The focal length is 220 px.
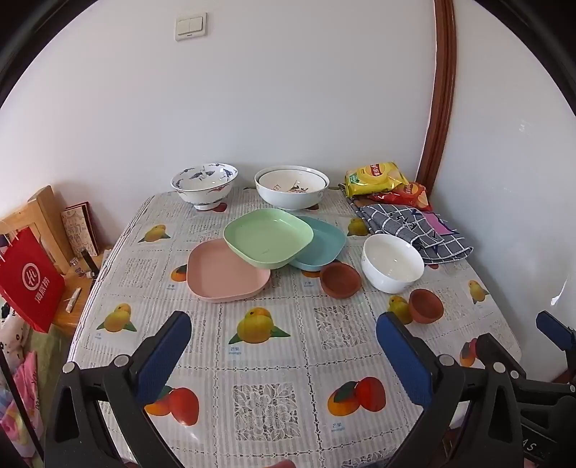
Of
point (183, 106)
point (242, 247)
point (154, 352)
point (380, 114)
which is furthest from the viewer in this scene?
point (380, 114)

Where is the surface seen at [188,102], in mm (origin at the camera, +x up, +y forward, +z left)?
(424, 484, 274)

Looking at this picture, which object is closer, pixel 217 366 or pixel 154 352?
pixel 154 352

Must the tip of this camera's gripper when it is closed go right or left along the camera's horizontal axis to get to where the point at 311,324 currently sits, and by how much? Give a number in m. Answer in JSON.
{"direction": "right", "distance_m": 0.041}

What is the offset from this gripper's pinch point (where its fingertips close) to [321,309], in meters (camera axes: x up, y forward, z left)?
(-0.059, 0.213, -0.060)

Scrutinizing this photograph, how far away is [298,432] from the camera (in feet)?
0.654

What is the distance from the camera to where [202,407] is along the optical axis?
0.214 m

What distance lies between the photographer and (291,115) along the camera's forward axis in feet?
1.828

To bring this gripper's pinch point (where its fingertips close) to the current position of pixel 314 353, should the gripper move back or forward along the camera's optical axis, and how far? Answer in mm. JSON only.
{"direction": "forward", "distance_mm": 154}

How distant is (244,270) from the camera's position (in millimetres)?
387

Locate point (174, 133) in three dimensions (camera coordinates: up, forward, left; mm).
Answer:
(348, 534, 326)

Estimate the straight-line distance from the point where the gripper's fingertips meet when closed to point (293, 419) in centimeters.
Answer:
19.0

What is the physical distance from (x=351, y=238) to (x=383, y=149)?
405 millimetres

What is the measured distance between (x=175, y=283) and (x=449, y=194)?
860mm

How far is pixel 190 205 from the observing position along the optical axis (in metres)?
0.574

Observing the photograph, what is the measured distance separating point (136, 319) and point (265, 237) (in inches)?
11.10

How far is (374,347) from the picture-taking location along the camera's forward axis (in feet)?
0.947

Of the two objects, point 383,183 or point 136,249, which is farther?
point 383,183

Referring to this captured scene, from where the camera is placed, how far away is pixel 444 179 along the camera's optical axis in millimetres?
621

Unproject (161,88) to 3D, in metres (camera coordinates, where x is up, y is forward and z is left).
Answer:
(0.469, 0.434, 0.355)

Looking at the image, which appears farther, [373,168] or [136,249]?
[373,168]

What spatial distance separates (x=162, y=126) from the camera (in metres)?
0.512

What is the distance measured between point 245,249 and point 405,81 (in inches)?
28.83

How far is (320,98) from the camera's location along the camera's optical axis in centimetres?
53.1

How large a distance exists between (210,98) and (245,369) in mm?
650

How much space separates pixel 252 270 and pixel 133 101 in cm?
62.7

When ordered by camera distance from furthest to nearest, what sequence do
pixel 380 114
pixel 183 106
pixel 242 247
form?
pixel 380 114 → pixel 183 106 → pixel 242 247
